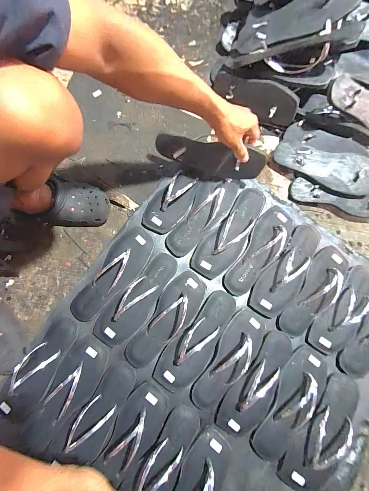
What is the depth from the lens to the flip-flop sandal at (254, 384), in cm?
52.1
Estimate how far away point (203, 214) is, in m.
0.569
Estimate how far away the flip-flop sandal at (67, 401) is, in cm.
52.1
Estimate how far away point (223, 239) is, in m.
0.554
